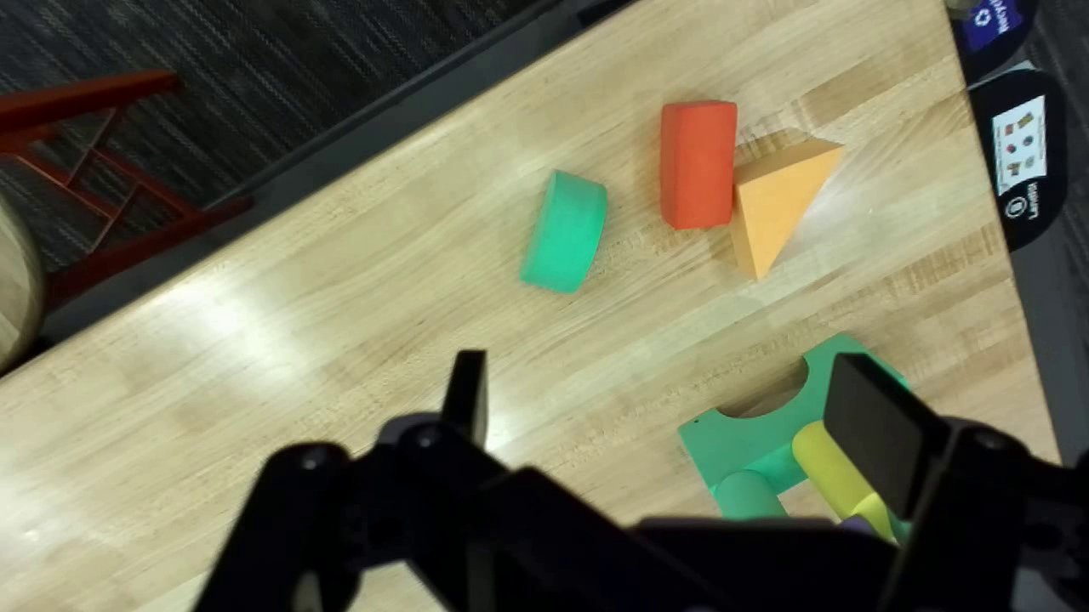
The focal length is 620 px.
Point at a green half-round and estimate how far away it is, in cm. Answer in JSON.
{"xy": [565, 230], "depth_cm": 39.4}
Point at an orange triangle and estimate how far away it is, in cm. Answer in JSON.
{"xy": [785, 201], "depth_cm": 40.2}
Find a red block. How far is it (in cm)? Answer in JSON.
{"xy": [698, 165], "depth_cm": 38.5}
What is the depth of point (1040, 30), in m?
1.538
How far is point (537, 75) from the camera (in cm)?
39.3
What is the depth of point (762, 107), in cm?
41.7
